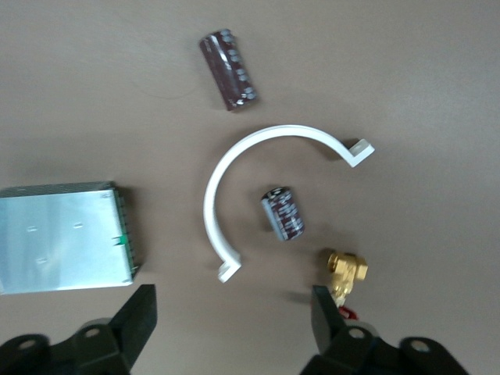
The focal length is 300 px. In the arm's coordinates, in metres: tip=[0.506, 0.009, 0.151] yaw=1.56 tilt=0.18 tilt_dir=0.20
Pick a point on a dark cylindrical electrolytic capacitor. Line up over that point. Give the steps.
Dark cylindrical electrolytic capacitor: pixel (283, 214)
Spot straight below the gripper: (236, 211)
Offset right in the image ≈ 0.045 m
Offset up in the image ≈ 0.004 m
Image right, in the arm's axes = (cos(yaw), sin(yaw)) = (cos(1.56), sin(1.56)) = (0.011, 1.000)
Image up, in the arm's axes = (-sin(yaw), cos(yaw)) = (-1.000, 0.011)
Move = offset right · image right + offset up · image up = 0.045 · (0.011, 1.000) + 0.004 · (-1.000, 0.011) = (-0.004, 0.045) m
Target = tip + move = (0.506, 0.009) + (-0.004, 0.045) = (0.502, 0.054) m
Distance to move = √((-0.004)² + 0.045²) = 0.045 m
Lined up before the move (within 0.02 m)? 0.045 ≥ 0.02, so no
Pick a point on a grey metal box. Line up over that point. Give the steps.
Grey metal box: pixel (64, 237)
Spot straight below the gripper: (236, 211)
Offset right in the image ≈ -0.158 m
Offset up in the image ≈ -0.008 m
Image right, in the arm's axes = (cos(yaw), sin(yaw)) = (cos(1.56), sin(1.56)) = (0.011, 1.000)
Image up, in the arm's axes = (-sin(yaw), cos(yaw)) = (-1.000, 0.011)
Move = offset right · image right + offset up · image up = -0.158 · (0.011, 1.000) + (-0.008) · (-1.000, 0.011) = (0.006, -0.158) m
Target = tip + move = (0.506, 0.009) + (0.006, -0.158) = (0.512, -0.149) m
Distance to move = √(0.006² + (-0.158)²) = 0.158 m
Lined up before the move (within 0.02 m)? 0.158 ≥ 0.02, so no
